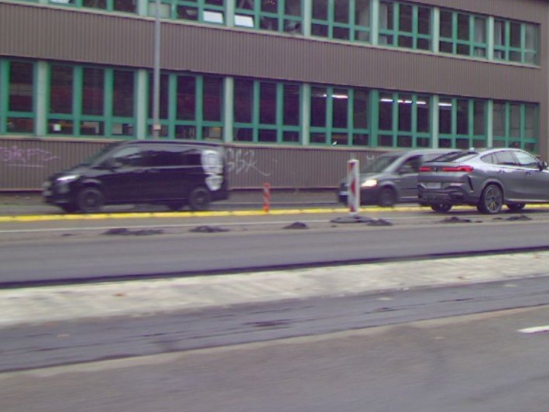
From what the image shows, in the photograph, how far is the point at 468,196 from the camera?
19150 millimetres

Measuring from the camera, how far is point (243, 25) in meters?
29.5

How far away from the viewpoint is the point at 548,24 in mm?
38975

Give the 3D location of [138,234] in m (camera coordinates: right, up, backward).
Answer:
(-1.92, -0.37, -10.86)

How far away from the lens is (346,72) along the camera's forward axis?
32.1 meters

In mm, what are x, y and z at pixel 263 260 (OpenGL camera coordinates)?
(-143, -654, -9746)

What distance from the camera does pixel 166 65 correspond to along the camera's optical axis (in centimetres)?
2791

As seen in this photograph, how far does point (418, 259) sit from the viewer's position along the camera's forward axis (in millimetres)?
10476

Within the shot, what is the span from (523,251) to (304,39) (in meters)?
20.6

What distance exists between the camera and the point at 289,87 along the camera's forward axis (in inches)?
1406

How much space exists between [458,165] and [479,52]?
19675 millimetres

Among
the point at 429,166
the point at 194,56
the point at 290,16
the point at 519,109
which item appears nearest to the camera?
the point at 429,166

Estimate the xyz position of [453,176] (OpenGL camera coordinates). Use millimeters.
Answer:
(4397, 693, -18758)

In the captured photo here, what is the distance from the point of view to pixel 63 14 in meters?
25.6

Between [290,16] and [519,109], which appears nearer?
[290,16]

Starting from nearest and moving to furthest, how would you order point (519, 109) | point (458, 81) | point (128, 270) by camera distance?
point (128, 270) < point (458, 81) < point (519, 109)

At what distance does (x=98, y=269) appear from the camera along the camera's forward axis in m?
8.64

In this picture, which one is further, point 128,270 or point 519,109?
point 519,109

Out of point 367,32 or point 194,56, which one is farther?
point 367,32

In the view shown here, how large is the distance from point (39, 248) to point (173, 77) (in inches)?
760

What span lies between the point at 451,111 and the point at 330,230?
81.9 ft

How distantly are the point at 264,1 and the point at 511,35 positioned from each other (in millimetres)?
14519

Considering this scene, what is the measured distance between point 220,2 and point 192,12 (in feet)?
21.1
